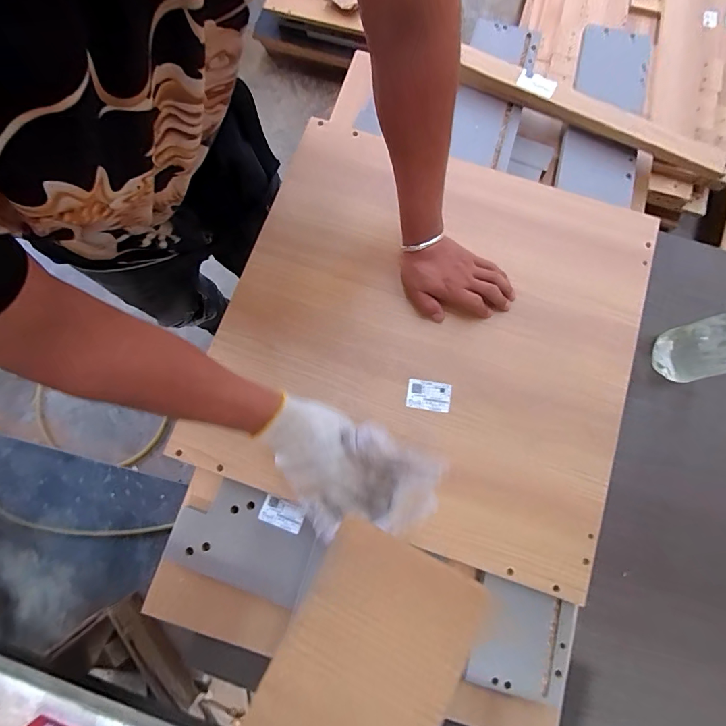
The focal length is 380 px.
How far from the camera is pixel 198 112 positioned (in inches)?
13.03

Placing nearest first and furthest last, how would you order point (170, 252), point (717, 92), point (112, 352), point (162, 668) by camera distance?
point (112, 352)
point (170, 252)
point (162, 668)
point (717, 92)

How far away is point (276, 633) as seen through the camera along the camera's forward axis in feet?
1.703

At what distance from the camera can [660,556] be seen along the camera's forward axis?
0.533 metres

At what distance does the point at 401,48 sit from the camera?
341 millimetres

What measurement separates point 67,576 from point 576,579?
4.244 ft

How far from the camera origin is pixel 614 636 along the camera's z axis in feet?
1.726

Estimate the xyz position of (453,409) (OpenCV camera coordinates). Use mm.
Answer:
(126, 64, 527)

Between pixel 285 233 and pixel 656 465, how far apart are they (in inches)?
26.13

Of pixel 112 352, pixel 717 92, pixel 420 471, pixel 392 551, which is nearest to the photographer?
pixel 392 551

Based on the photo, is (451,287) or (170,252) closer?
(451,287)

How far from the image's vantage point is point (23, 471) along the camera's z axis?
112.8cm

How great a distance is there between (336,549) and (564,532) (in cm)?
39.4

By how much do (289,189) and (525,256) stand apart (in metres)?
0.382

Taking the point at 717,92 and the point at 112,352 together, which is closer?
the point at 112,352

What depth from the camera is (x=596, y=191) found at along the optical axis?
0.610 meters

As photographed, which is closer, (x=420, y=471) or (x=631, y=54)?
(x=420, y=471)

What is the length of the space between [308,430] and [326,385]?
0.295 feet

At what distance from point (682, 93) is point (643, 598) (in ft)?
4.327

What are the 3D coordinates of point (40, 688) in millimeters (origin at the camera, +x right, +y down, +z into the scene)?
(-306, 309, 365)

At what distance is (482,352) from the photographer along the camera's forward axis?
55.0cm

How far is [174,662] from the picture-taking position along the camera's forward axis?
3.157ft

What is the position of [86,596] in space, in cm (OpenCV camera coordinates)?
(-76.7, 64.8, 106.3)
